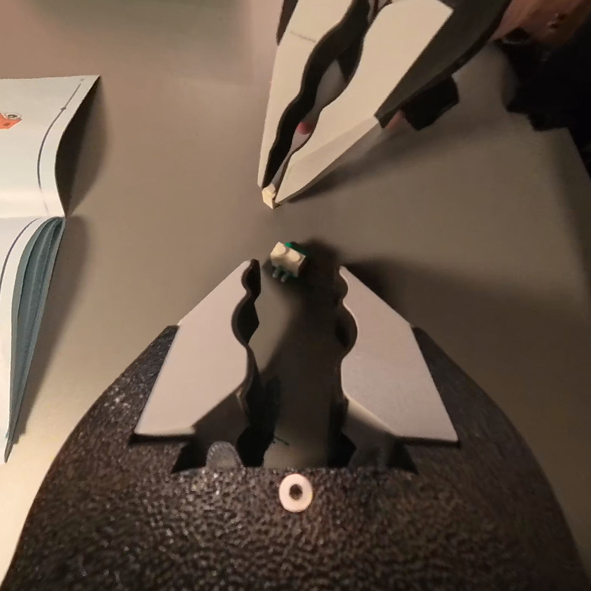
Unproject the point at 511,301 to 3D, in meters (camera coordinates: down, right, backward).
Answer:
(0.004, 0.116, -0.152)

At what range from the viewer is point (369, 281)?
0.512ft

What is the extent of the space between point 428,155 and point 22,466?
274 millimetres

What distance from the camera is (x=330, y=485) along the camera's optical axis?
1.98 inches

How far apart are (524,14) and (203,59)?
0.198m

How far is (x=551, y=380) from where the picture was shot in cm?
13.9

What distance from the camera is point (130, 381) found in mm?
74

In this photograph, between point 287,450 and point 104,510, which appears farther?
point 287,450

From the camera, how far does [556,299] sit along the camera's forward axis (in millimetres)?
152

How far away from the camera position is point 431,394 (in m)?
0.072

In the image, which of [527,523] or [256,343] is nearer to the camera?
[527,523]

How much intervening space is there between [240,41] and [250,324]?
235mm

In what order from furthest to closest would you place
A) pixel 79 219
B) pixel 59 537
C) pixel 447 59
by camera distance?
pixel 79 219 → pixel 447 59 → pixel 59 537

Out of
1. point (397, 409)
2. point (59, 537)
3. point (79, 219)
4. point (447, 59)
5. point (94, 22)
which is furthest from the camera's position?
point (94, 22)

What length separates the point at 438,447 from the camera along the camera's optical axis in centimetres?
6.1

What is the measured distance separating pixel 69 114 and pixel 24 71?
0.267 feet

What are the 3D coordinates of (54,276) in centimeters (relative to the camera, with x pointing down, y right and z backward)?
(-1.0, -13.4, -15.6)

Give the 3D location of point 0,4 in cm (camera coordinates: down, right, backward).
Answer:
(-23.9, -24.3, -23.3)

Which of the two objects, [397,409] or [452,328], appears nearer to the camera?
[397,409]

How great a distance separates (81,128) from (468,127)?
0.261 meters

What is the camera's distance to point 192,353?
8.2 cm

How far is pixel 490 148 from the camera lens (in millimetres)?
186

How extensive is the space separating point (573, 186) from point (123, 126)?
292 mm
